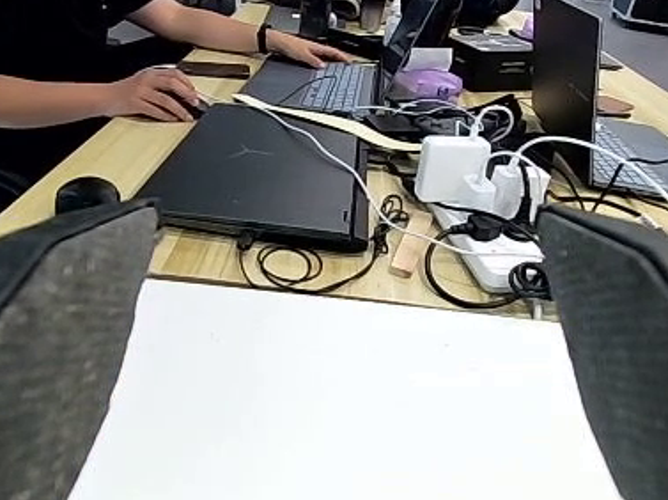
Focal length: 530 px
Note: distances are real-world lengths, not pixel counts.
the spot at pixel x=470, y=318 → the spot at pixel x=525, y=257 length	9.7 cm
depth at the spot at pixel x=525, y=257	55.7 cm
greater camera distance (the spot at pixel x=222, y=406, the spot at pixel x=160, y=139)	the spot at pixel x=160, y=139
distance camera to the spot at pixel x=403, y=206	68.4 cm
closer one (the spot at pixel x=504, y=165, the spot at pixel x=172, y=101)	the spot at pixel x=504, y=165
